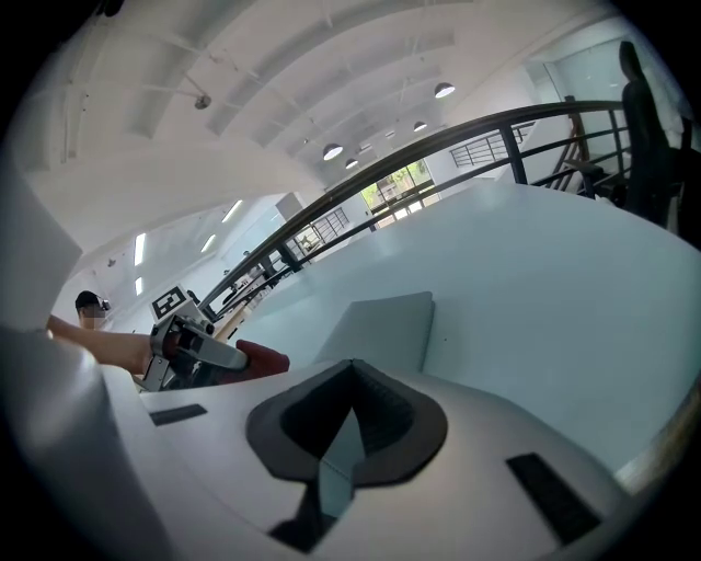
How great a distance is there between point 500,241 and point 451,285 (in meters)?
0.137

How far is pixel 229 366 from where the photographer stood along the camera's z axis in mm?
153

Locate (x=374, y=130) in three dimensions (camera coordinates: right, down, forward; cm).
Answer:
(71.8, -501.7, 447.0)

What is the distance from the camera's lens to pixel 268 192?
138.17 inches

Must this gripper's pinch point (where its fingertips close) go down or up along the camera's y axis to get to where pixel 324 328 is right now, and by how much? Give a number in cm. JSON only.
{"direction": "down", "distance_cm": 4.2}

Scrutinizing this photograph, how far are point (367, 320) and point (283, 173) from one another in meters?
5.251

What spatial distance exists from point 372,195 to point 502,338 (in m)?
6.943

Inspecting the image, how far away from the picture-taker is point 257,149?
10.328ft

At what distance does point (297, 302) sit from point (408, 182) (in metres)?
7.242

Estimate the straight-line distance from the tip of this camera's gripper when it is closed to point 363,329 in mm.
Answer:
125

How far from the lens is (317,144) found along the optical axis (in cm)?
425.1

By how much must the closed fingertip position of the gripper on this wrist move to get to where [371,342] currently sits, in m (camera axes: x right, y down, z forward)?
(0.031, 0.027, 0.092)

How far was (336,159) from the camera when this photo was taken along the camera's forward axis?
5187 millimetres

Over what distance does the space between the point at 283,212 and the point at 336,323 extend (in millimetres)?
5894

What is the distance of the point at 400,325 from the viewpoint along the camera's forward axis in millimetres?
195

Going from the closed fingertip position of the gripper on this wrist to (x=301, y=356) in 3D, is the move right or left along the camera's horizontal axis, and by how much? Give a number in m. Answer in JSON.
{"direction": "left", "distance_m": 0.082}

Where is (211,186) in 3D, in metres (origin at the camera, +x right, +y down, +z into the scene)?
(-2.458, -1.605, 2.133)

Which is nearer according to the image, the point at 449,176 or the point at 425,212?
the point at 425,212

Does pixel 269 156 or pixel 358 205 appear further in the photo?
pixel 358 205

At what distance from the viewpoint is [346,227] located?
6.464 m

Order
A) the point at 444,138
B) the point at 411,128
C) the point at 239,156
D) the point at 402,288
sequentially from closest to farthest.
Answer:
the point at 402,288
the point at 444,138
the point at 239,156
the point at 411,128

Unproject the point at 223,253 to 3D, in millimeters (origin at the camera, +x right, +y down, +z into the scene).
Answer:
(-5590, -1088, 6062)

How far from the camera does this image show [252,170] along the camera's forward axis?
303.2 centimetres

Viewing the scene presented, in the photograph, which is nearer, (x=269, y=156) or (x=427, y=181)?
(x=269, y=156)

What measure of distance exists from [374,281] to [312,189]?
20.057 feet

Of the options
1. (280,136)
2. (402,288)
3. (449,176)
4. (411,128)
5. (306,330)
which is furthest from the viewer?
(449,176)

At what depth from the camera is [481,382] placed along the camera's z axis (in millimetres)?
106
